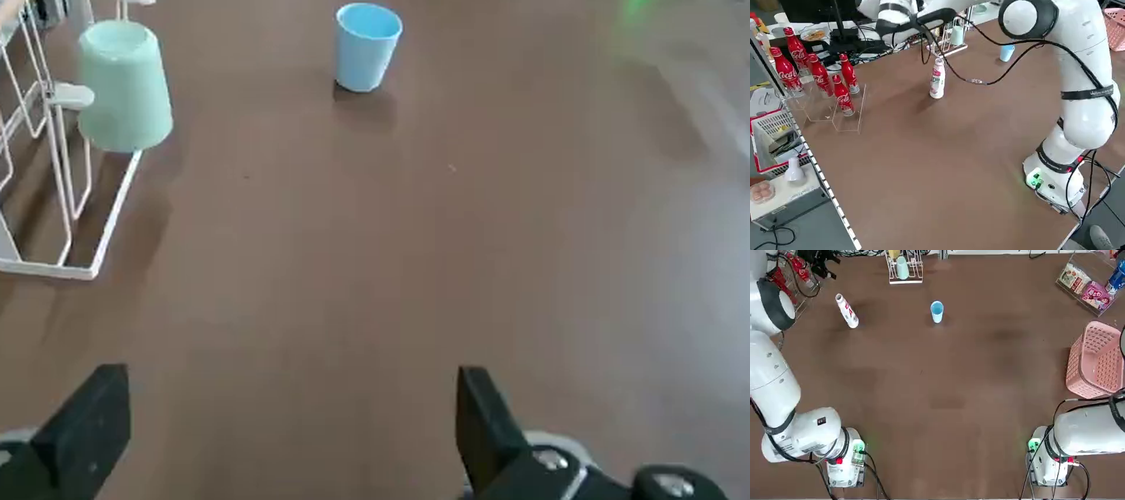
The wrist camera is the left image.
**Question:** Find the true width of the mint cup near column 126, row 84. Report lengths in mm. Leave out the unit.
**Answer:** 58

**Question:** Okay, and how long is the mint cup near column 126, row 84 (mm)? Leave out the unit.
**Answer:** 102

